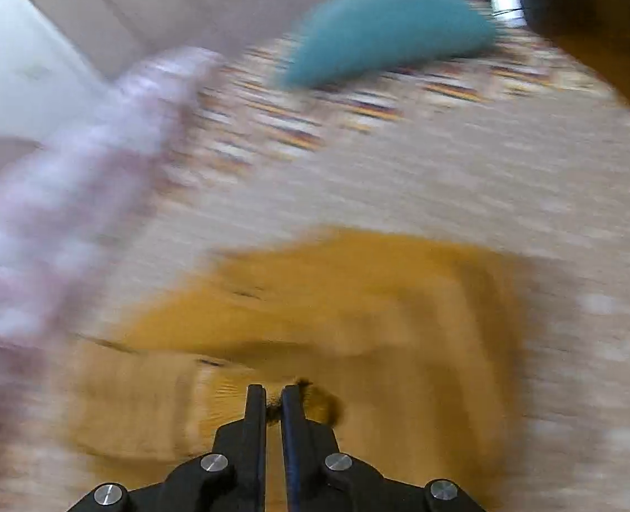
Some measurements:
[request] is the spot at [76, 87] more distant from the lens than the spot at [6, 363]
(Y/N)
[reply] Y
[request] How far away does the spot at [95, 184] sit from the point where this was shot, in cm? Tell me briefly.
[reply] About 55.5 centimetres.
[request] Find out if the spot at [541, 333] is farther than 30 centimetres from the camera
(Y/N)
[reply] N
[request] Estimate the camera's range to the spot at [123, 312]. Use cm. Answer in a sentence.
[reply] The camera is 41.7 centimetres from the spot at [123, 312].
[request] Tell me the distance from the viewpoint to the spot at [506, 69]. Use cm. Answer in a sentence.
[reply] The camera is 41.2 centimetres from the spot at [506, 69].
[request] In this picture, how far from the camera is the spot at [202, 332], in cm? Tell me briefly.
[reply] Estimated at 30.2 centimetres.
[request] The spot at [76, 87] is how far from the spot at [541, 333], in cm? Answer in a sentence.
[reply] My estimate is 236.5 centimetres.
